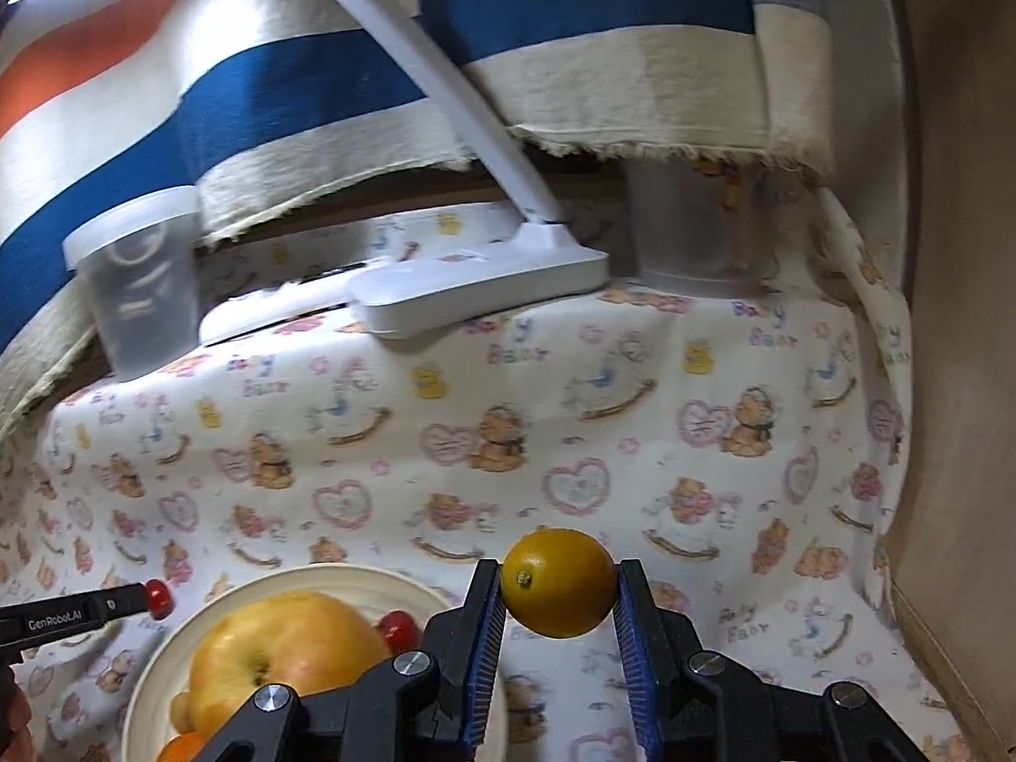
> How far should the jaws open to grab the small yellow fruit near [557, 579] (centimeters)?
~2.7 centimeters
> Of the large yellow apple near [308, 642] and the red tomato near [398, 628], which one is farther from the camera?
The red tomato
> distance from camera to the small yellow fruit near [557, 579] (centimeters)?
~10.4 centimeters
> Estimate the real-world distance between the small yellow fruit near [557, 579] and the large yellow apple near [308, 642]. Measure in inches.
~3.6 inches
